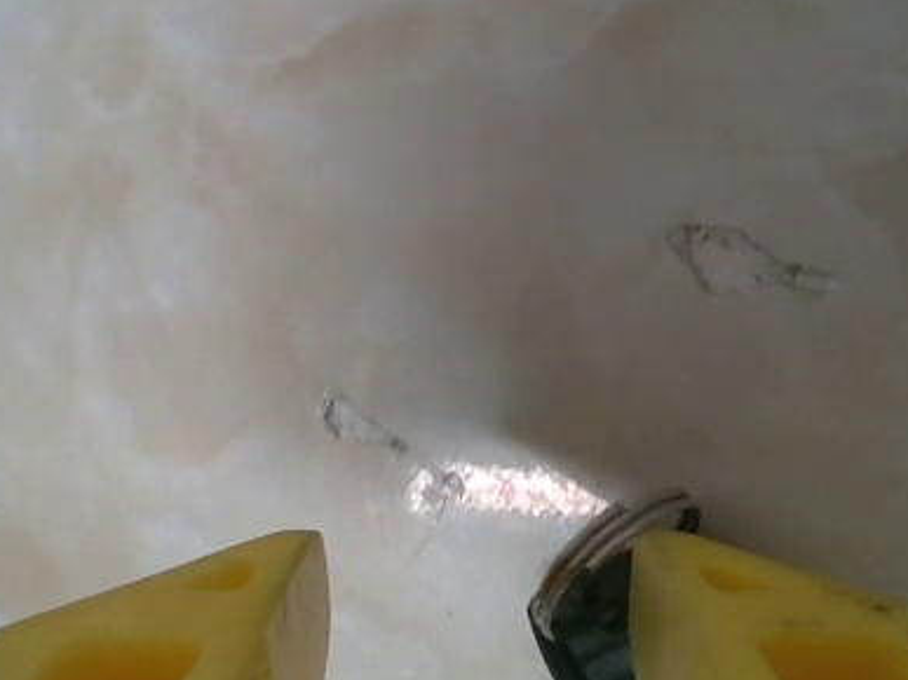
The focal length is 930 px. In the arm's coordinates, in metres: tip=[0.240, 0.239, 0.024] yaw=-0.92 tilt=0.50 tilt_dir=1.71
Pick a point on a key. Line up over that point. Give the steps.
Key: at (590, 653)
Going straight down, the gripper lands at: (539, 503)
Offset right in the image ≈ 0.008 m
Offset up in the image ≈ -0.015 m
Image right, in the arm's axes = (cos(yaw), sin(yaw)) = (cos(-0.92), sin(-0.92)) = (0.606, -0.796)
Image up, in the arm's axes = (-sin(yaw), cos(yaw)) = (0.796, 0.606)
Move = offset right × image right + offset up × image up = 0.008 × (0.606, -0.796) + (-0.015) × (0.796, 0.606) = (-0.007, -0.015) m
New position = tip + move = (0.240, 0.239) + (-0.007, -0.015) = (0.233, 0.224) m
Distance to move = √((-0.007)² + (-0.015)²) = 0.017 m
Lined up to begin with (within 0.02 m)? 0.017 < 0.02, so yes
